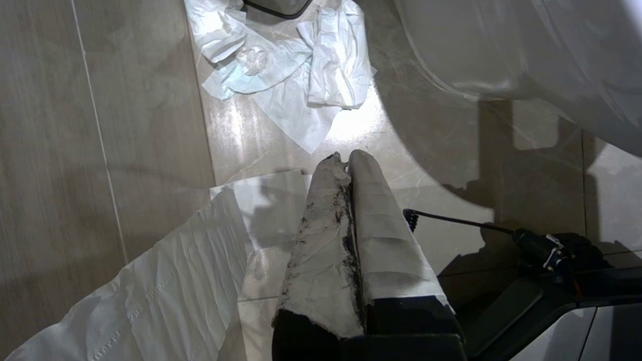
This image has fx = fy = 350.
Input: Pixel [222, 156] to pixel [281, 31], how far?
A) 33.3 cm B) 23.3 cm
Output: B)
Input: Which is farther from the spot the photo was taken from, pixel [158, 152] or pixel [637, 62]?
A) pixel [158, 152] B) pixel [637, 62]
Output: A)
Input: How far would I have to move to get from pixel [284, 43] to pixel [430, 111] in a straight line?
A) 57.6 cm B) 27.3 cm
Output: B)
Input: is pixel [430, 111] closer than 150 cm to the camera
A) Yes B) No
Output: A)
